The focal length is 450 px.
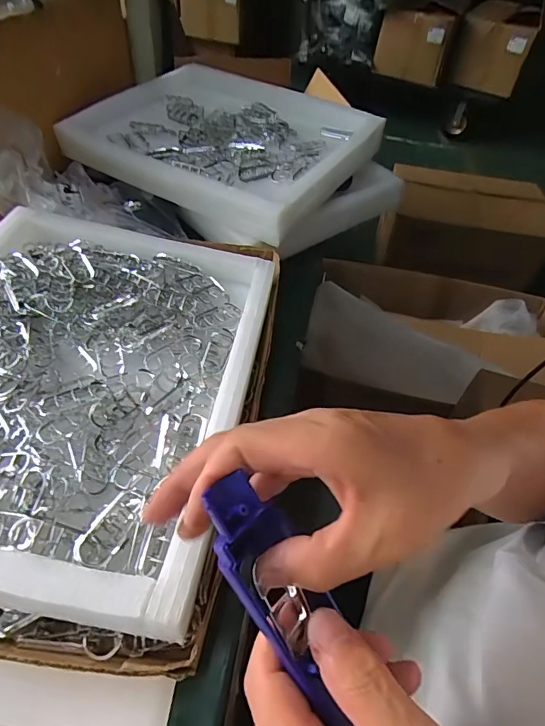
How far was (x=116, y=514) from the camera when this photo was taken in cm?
28.4

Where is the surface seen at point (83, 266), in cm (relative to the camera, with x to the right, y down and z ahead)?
(-18.0, -9.2, 42.8)

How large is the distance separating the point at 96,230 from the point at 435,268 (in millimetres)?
1440

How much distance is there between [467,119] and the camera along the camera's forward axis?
2291mm

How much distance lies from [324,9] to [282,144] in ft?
7.720

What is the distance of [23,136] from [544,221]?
1.492 m

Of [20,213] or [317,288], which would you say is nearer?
[20,213]

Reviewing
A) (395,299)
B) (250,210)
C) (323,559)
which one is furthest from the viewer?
(395,299)

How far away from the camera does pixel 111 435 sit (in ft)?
1.093

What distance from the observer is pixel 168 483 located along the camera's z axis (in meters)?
0.234

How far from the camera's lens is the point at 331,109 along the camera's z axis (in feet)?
2.155

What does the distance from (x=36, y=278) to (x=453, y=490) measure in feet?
1.275

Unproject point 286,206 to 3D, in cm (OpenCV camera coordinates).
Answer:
(1.5, -16.7, 48.0)

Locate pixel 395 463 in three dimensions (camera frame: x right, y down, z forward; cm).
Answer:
(5.5, 4.5, 20.1)

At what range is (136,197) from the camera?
0.578 meters

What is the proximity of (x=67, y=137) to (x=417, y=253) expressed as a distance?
1270 mm

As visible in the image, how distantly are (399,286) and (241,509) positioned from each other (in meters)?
1.034

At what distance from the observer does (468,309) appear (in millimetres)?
1151

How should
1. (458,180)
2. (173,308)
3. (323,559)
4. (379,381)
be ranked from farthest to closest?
(458,180) > (379,381) > (173,308) > (323,559)

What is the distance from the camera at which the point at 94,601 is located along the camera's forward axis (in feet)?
0.804

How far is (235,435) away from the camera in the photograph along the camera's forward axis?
0.214 metres

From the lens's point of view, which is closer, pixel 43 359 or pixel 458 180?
pixel 43 359

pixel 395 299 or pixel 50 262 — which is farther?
pixel 395 299
